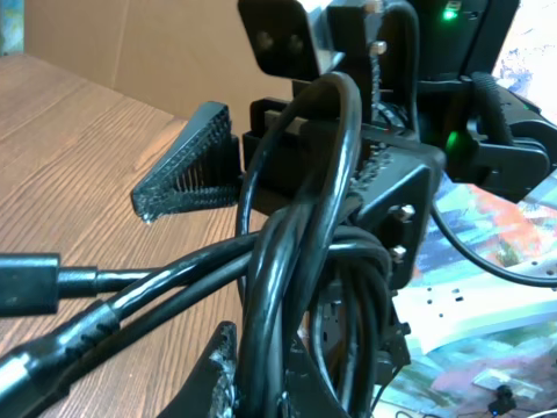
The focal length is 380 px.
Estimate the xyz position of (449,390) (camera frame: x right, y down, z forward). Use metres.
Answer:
(0.663, 0.705, 1.477)

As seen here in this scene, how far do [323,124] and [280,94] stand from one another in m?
0.679

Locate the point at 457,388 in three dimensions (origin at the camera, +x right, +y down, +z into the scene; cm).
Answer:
(68.7, 68.8, 146.1)

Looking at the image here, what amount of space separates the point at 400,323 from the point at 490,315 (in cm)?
9.1

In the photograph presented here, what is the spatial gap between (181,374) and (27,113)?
0.567 meters

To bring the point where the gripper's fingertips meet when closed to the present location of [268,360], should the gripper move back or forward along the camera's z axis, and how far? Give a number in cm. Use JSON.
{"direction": "back", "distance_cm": 2.4}

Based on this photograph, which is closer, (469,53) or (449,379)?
(469,53)

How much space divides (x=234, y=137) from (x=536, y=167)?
0.199 metres

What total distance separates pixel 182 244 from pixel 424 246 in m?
0.737

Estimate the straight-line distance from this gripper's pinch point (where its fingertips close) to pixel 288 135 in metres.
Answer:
0.140

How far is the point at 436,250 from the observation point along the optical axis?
1.076 meters

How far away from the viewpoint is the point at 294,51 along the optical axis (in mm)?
173

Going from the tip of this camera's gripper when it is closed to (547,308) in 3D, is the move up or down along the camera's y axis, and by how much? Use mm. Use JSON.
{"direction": "down", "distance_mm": 67}

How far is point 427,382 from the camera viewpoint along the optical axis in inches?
57.86

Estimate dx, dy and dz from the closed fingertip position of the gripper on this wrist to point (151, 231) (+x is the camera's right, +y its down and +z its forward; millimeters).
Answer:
(-198, 2, 498)

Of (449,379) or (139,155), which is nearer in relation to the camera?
(139,155)

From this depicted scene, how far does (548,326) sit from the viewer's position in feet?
4.041

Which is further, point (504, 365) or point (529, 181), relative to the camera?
point (504, 365)

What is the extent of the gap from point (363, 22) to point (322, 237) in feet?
0.363

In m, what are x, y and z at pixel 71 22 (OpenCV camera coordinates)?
(-0.443, -0.398, 0.783)

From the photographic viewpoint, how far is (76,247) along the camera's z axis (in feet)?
1.689

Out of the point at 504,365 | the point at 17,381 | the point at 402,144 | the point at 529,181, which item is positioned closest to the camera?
the point at 17,381

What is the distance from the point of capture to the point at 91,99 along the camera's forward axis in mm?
799

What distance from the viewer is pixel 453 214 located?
1001 mm

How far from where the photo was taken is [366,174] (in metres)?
0.153

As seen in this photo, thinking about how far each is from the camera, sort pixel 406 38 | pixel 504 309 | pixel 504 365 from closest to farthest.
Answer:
pixel 406 38 < pixel 504 309 < pixel 504 365

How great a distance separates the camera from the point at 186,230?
62.8cm
